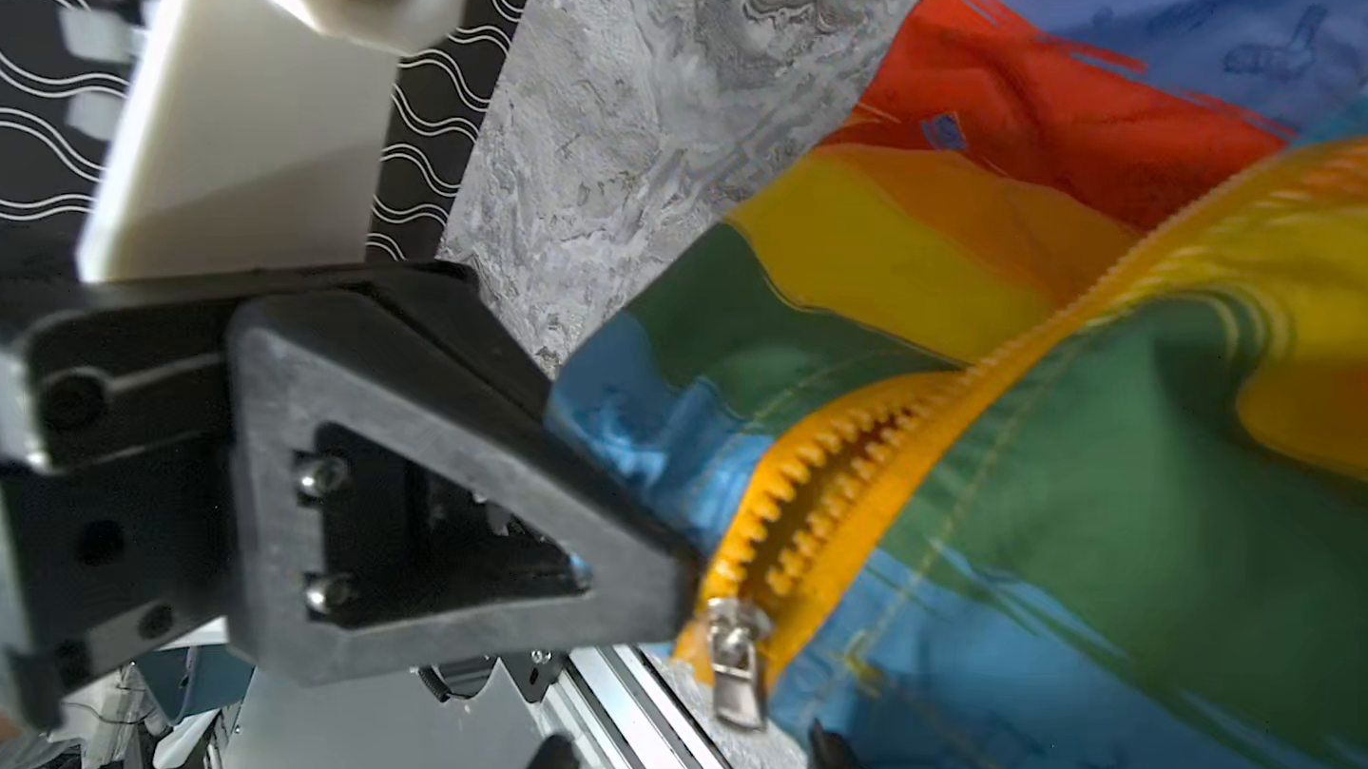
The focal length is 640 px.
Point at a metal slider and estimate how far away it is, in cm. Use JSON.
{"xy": [738, 621], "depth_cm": 9.6}
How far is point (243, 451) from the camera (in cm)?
10.5
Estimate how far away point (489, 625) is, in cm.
10.8
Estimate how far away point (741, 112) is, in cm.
36.7
